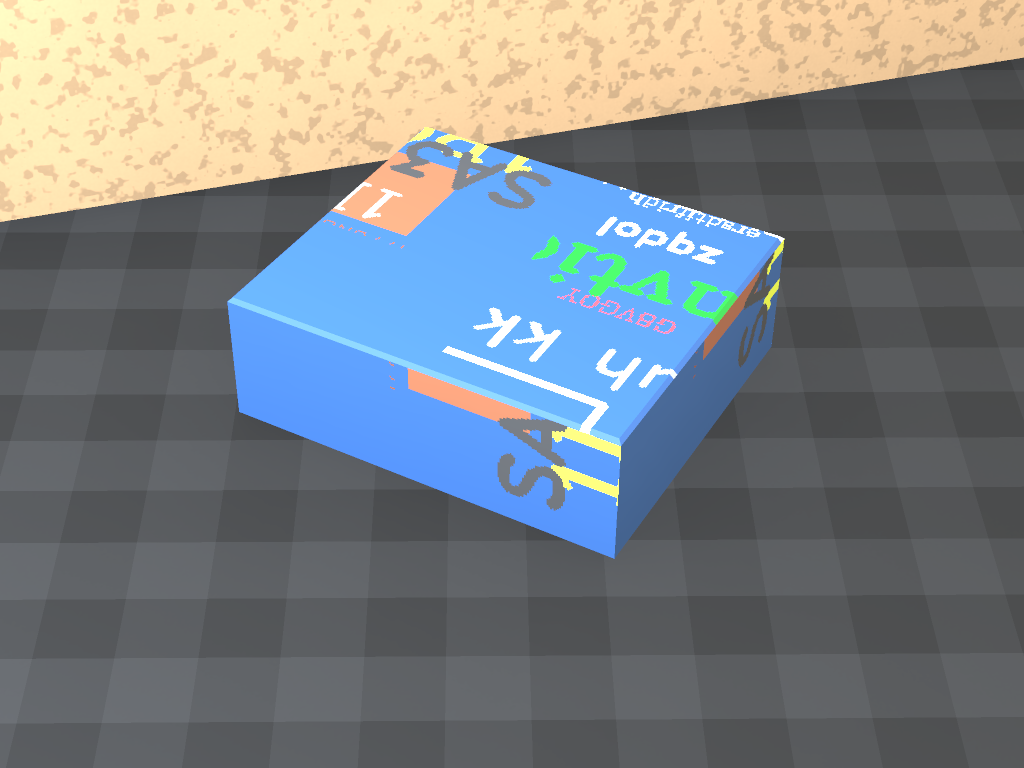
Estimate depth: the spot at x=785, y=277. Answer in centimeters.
41.3
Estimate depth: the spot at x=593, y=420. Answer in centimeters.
33.2
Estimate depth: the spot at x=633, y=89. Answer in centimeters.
45.2
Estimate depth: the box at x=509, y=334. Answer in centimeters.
35.0
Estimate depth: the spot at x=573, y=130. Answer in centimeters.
45.9
